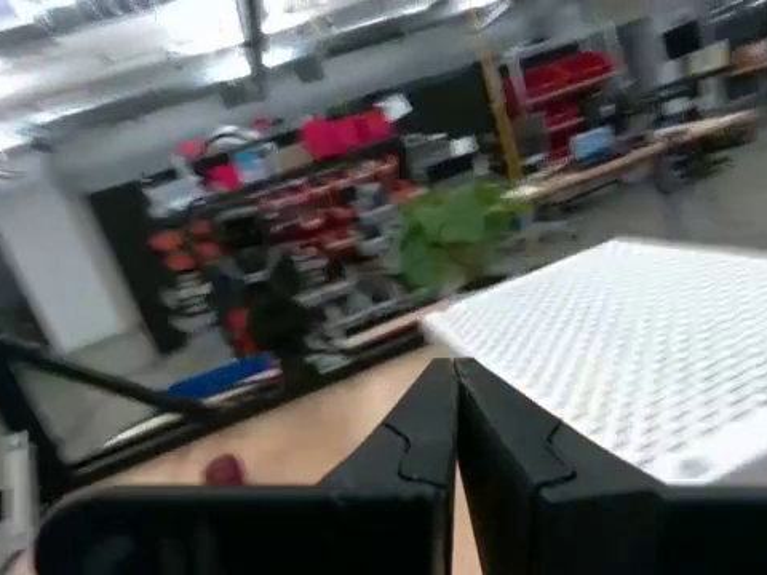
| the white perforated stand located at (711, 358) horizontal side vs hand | right |
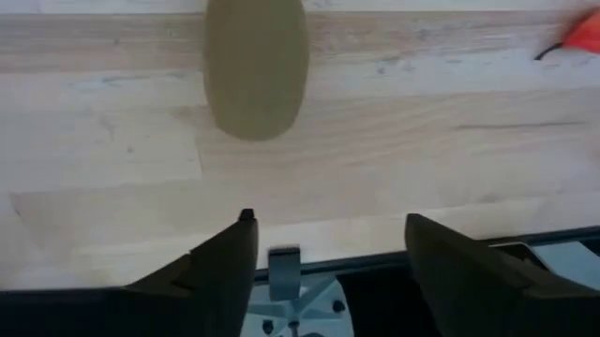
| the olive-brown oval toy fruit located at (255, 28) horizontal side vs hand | left |
